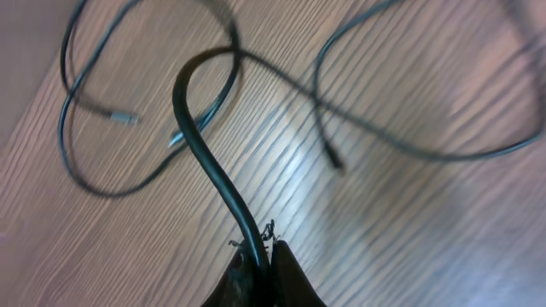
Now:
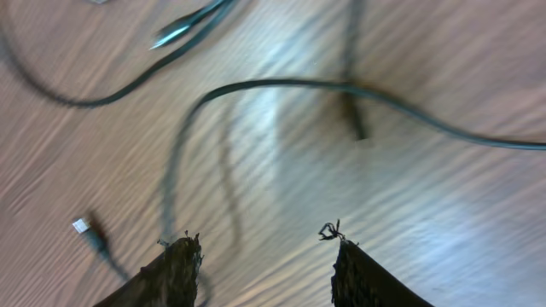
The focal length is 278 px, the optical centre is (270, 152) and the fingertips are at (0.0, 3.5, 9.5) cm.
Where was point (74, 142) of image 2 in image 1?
[109, 227]
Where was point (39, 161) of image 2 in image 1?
[81, 248]
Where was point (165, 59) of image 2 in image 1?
[175, 152]
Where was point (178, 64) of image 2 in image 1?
[184, 154]
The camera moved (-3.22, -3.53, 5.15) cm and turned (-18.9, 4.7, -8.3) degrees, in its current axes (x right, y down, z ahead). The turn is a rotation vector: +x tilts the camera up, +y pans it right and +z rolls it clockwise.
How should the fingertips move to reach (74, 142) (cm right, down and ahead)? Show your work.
In image 1: (109, 227)
Lens distortion: small
Without the rotation = (109, 227) rotated by (18.9, -4.7, 8.3) degrees = (78, 109)
Disparity in y = 109 - 142 = -33 px
Pixels from centre = 109 - 152 = -43 px
Depth = (focal length × move down - pixels from centre × move ahead) / disparity = (278 × (-3.53) - (-43) × 5.15) / (-33) = (-981.34 - (-221.45)) / (-33) = -759.89 / (-33) = 23.0 cm
Right of the camera ≈ -16.4 cm
Down from the camera ≈ -0.8 cm
Offset = (right, down, depth) - fingertips = (-16.4, -0.8, 23.0) - (0.0, 3.5, 9.5) = (-16.4, -4.3, 13.5) cm
Between the fingers? no
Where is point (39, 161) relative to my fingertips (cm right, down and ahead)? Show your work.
In image 1: (81, 248)
Lens distortion: small
Without the rotation = (81, 248) rotated by (18.9, -4.7, 8.3) degrees = (49, 126)
Disparity in y = 126 - 161 = -35 px
Pixels from centre = 126 - 152 = -26 px
Depth = (focal length × move down - pixels from centre × move ahead) / disparity = (278 × (-3.53) - (-26) × 5.15) / (-35) = (-981.34 - (-133.9)) / (-35) = -847.44 / (-35) = 24.2 cm
Right of the camera ≈ -20.4 cm
Down from the camera ≈ 0.8 cm
Offset = (right, down, depth) - fingertips = (-20.4, 0.8, 24.2) - (0.0, 3.5, 9.5) = (-20.4, -2.7, 14.7) cm
Between the fingers? no
